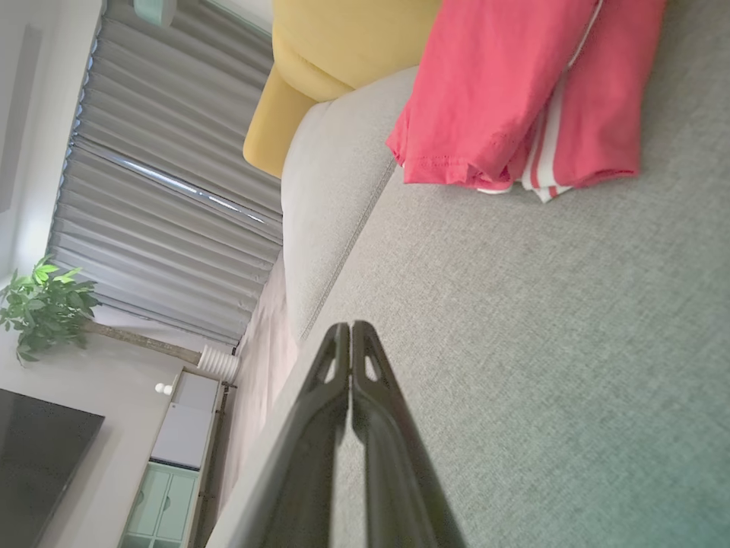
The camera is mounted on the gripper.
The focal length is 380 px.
For this photo, is the garment at [520, 90] or the plant at [46, 307] closer to the camera? Format: JSON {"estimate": "garment"}
Camera-wise, the spot at pixel [197, 268] or the spot at pixel [626, 411], which is closer? Format: JSON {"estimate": "spot at pixel [626, 411]"}
From the camera, how far is the spot at pixel [253, 162] (meters)? Format: JSON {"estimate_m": 2.728}
How far is the spot at pixel [707, 447] from where the picture was taken (meters)? Format: JSON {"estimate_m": 0.101}
